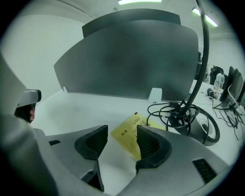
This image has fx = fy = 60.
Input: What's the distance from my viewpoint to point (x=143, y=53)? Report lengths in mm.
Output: 125 mm.
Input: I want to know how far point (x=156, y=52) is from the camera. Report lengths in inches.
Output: 4 in.
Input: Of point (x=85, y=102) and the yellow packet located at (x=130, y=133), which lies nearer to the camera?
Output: The yellow packet located at (x=130, y=133).
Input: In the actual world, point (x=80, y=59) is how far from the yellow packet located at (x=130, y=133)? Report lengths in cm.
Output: 30 cm.
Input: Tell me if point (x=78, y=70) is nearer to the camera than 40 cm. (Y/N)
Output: Y.
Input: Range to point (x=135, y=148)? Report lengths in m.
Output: 0.08 m.
